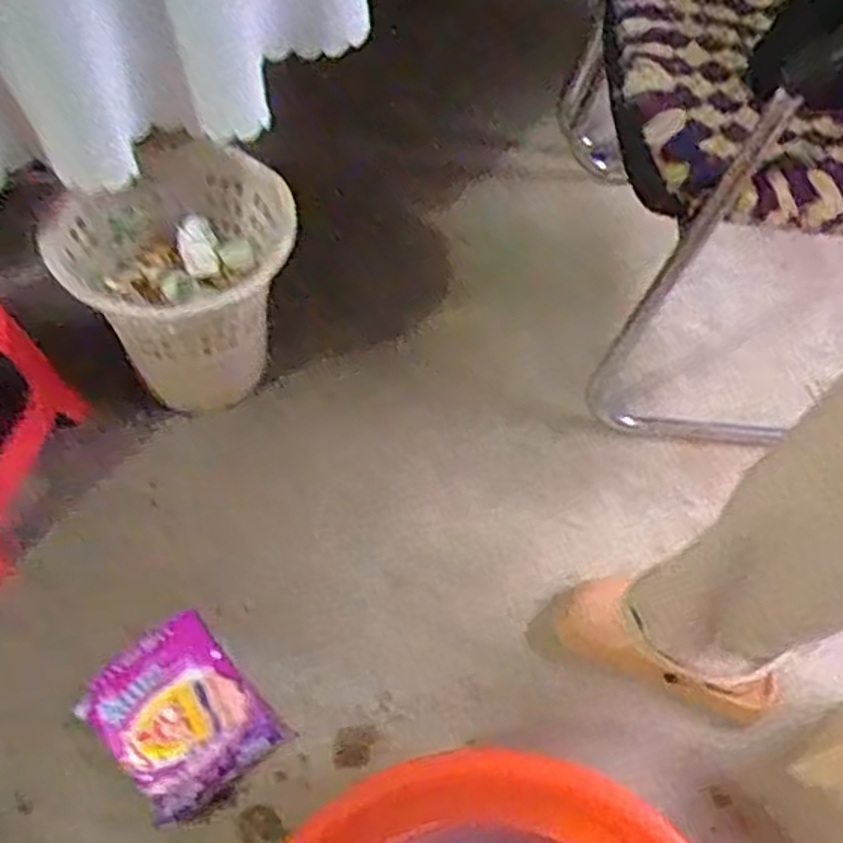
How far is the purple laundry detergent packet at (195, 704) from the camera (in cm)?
96.5
